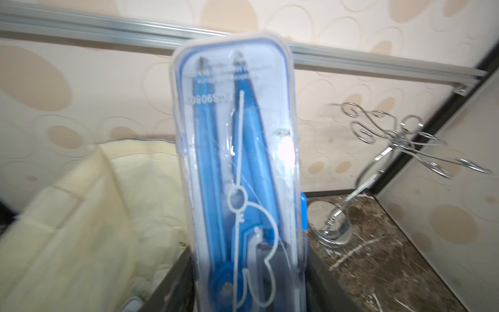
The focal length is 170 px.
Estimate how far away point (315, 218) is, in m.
0.548
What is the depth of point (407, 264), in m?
0.506
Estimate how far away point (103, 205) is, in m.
0.242
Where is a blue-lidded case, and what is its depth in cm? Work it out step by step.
Location: (234, 111)
Endpoints: (184, 179), (298, 170)
Span in the image = sqrt((298 - 184)^2 + (179 - 170)^2) = 114 px
True span: about 4.3 cm
Distance from the camera = focal length * true span / span in the image = 170 * 4.3 / 114 = 6.4 cm
